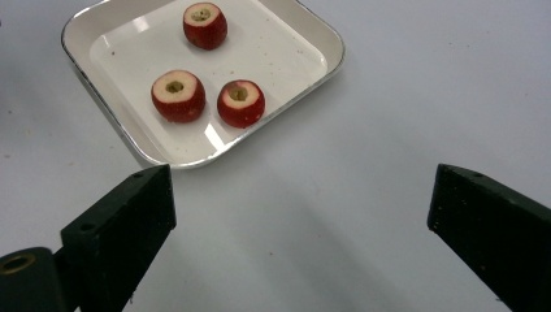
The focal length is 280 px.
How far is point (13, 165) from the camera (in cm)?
16.2
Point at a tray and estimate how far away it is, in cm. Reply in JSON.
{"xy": [125, 43], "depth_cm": 20.5}
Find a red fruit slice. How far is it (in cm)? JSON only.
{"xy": [177, 87], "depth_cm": 17.2}
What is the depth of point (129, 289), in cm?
6.5
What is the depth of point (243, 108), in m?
0.162
